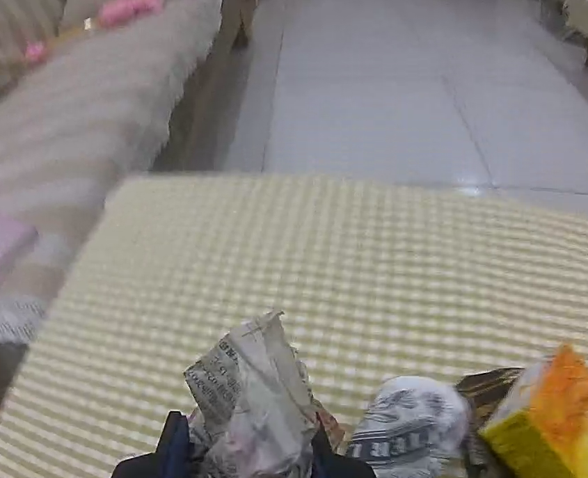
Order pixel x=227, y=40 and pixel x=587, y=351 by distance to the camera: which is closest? pixel x=587, y=351
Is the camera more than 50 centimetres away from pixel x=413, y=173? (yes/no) yes
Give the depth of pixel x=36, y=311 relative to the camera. 39.0 centimetres
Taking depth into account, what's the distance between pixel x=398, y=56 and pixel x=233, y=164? 87.5 centimetres
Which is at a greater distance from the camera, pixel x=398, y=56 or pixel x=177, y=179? pixel x=398, y=56
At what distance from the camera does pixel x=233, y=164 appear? 116.8 centimetres
